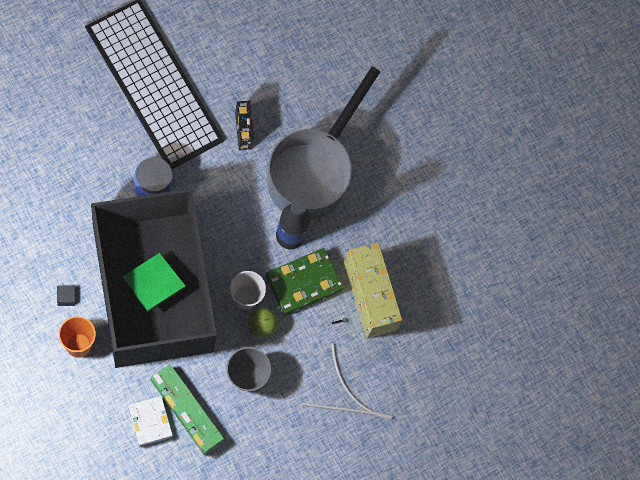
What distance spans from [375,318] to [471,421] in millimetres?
298

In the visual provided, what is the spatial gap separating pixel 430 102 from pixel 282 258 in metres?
0.467

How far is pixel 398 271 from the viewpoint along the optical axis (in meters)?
4.033

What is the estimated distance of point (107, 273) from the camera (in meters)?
3.973

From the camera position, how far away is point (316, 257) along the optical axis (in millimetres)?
3991

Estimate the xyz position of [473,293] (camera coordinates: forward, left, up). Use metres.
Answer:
(4.036, -0.317, -0.110)

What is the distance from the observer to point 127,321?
395.2 cm

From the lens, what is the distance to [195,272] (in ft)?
13.092

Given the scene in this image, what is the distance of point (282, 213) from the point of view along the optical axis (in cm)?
389.2

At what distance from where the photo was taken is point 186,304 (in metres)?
3.972

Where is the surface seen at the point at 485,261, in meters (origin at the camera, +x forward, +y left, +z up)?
(4.055, -0.343, -0.045)

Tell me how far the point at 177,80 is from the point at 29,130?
0.324 metres

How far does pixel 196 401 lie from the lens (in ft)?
12.756

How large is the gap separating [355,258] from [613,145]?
25.16 inches
